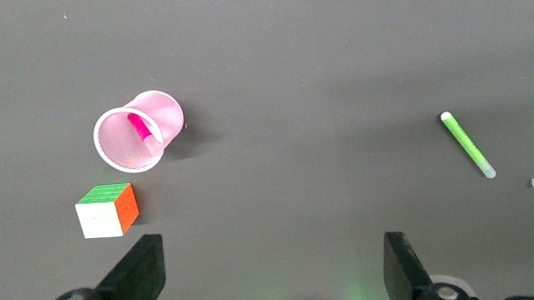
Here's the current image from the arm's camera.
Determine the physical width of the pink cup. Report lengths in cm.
8.4

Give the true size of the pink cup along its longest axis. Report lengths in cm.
12.4

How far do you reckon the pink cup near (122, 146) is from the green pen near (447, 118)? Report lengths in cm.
46.5

